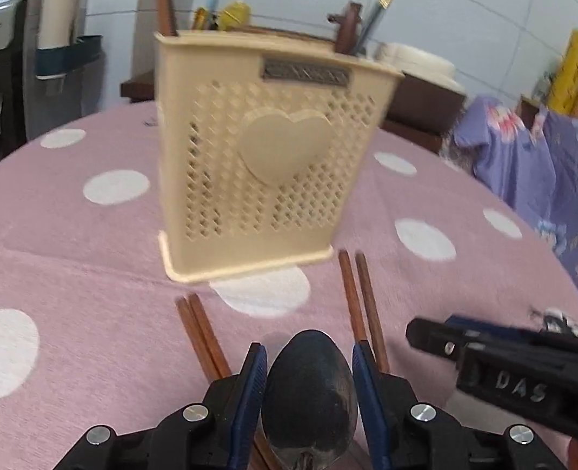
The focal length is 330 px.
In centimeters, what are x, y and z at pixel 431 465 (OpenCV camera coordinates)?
(2.9, 4.7, 5.1)

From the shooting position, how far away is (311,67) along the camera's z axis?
157 millimetres

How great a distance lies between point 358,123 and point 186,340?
0.166 meters

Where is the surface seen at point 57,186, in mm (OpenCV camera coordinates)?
(-243, -56, 285)

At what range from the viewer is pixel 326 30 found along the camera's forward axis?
3.209 ft

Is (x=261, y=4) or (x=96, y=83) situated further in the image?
(x=261, y=4)

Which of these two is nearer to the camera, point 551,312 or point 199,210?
point 199,210

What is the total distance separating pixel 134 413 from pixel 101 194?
0.220 metres

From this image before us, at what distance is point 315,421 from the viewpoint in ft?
0.327

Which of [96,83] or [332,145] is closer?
[332,145]

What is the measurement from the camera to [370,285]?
0.792ft

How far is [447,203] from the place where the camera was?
1.338ft

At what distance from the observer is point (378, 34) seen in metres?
0.972

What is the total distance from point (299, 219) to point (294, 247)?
0.086 feet

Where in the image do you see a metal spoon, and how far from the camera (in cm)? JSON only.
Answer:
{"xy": [310, 406], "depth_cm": 10.2}

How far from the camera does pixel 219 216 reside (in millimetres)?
199

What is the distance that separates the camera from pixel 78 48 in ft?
1.736

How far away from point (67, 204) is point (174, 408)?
0.225 m
